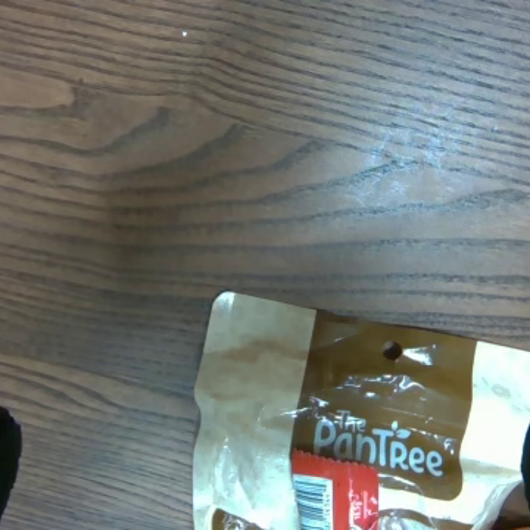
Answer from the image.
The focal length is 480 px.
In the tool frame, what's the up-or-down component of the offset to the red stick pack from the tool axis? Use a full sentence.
The gripper's vertical error to the red stick pack, expressed in its own frame, is 0.083m down.

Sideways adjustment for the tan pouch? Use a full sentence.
Seen from the wrist camera, the tan pouch is offset from the fingertips by 0.059m to the right.

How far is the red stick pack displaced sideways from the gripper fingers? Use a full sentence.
The side-to-side move that centers the gripper on the red stick pack is 0.028m to the right.

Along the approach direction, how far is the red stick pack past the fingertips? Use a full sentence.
The forward distance from the fingertips along the gripper's axis to the red stick pack is 0.056m.

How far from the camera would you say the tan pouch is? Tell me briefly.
The tan pouch is at a depth of 0.194m.

